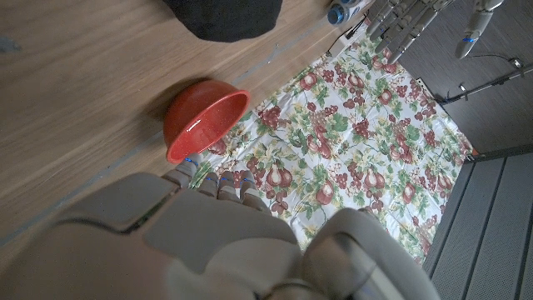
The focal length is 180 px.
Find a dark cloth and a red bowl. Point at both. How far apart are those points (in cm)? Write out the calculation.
Dark cloth: pixel (221, 20), depth ≈ 13.7 cm
Red bowl: pixel (208, 107), depth ≈ 23.0 cm
Gap across the image ≈ 5.3 cm
Depth gap = 23.0 − 13.7 = 9.3 cm
Total distance = √(gap across the image² + depth gap²) = √(5.3² + 9.3²) = 10.7 cm
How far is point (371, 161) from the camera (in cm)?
77.5
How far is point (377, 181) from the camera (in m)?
0.76
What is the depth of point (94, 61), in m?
0.15
